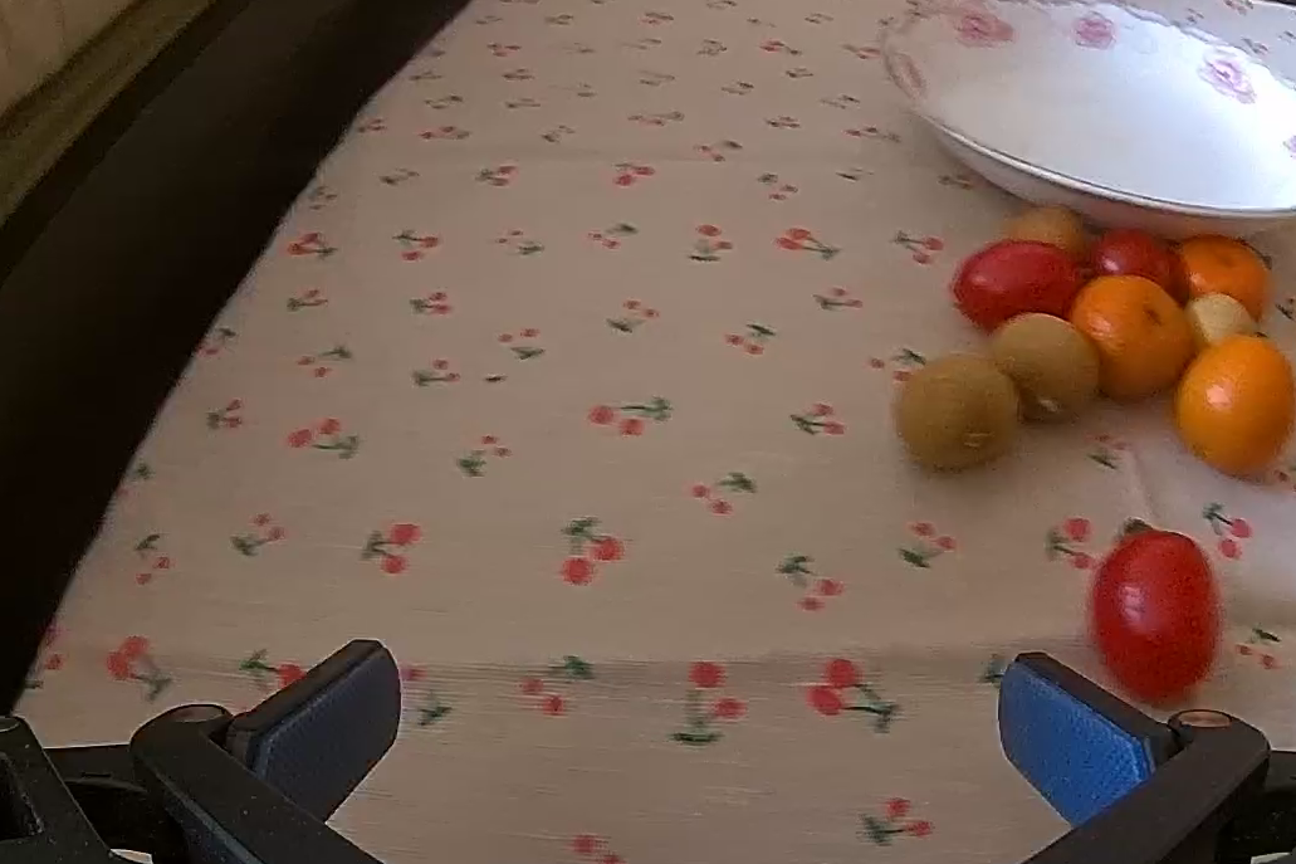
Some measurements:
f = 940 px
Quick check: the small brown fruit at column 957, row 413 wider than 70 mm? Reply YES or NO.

NO.

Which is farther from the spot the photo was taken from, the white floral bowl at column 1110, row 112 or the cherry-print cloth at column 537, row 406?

Looks like the white floral bowl.

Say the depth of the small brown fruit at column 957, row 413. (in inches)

8.4 in or so.

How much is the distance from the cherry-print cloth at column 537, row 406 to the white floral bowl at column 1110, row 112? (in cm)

They're about 26.3 cm apart.

